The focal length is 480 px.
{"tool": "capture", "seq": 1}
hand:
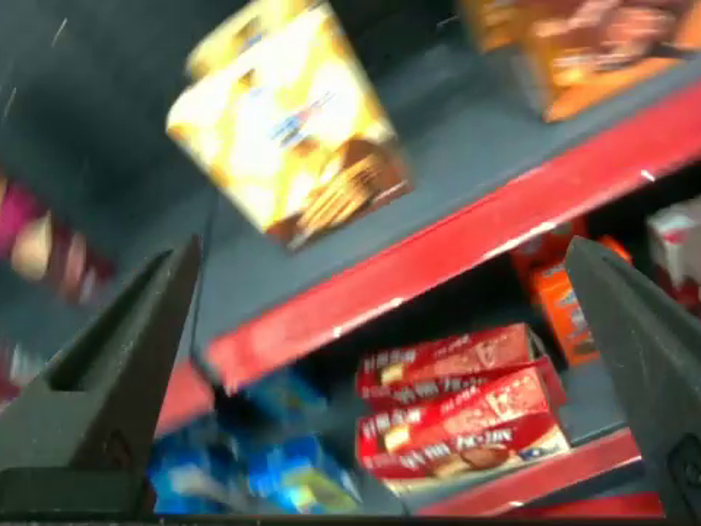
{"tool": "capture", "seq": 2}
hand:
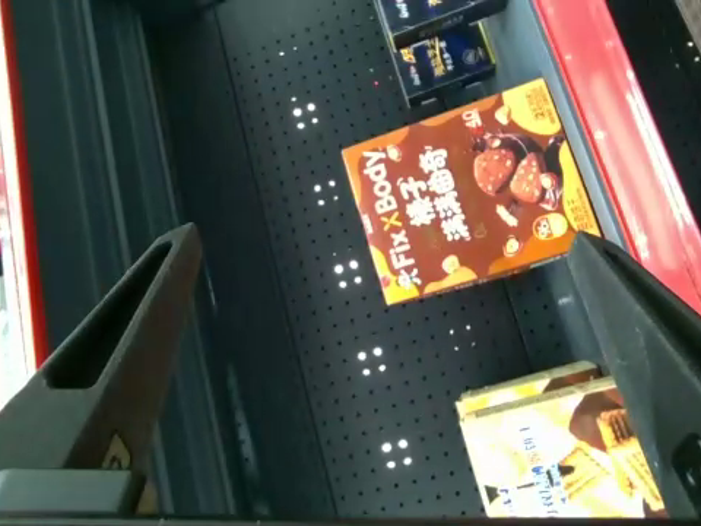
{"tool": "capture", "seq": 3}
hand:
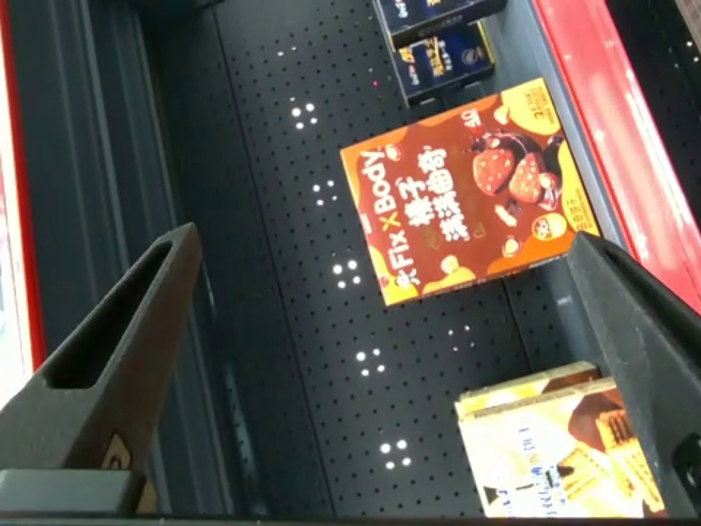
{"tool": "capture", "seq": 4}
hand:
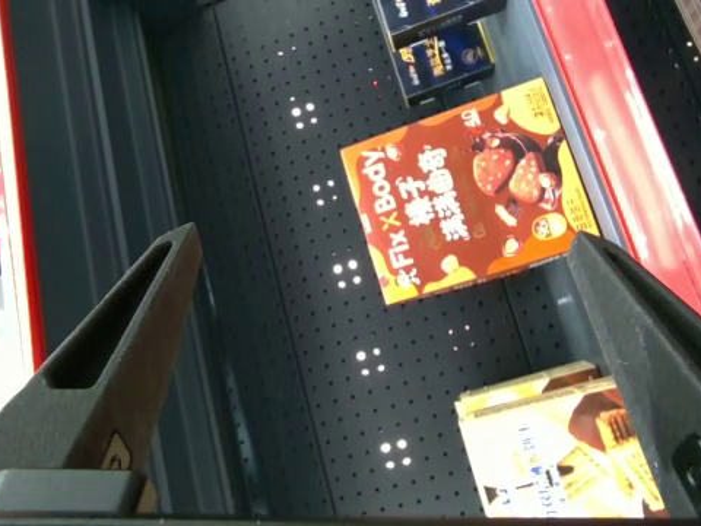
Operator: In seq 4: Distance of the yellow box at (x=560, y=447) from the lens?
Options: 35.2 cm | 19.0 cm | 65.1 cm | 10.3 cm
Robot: 35.2 cm
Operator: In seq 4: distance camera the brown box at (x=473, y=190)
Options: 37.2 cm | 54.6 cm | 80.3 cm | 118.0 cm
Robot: 37.2 cm
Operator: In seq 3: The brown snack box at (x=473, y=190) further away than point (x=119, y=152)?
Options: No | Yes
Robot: No
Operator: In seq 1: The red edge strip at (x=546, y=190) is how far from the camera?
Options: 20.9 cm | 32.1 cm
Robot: 32.1 cm
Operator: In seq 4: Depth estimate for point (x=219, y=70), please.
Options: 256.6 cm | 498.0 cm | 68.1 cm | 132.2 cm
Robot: 68.1 cm
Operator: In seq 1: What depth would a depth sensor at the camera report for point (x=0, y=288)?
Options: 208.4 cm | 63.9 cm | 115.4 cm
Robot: 63.9 cm
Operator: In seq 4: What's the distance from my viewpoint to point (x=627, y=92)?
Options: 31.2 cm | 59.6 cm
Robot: 31.2 cm
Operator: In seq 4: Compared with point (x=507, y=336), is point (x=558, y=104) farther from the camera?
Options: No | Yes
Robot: No
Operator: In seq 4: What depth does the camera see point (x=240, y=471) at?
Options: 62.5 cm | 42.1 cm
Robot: 62.5 cm
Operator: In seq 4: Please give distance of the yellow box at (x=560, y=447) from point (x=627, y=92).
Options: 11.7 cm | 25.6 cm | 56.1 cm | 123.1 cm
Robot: 25.6 cm
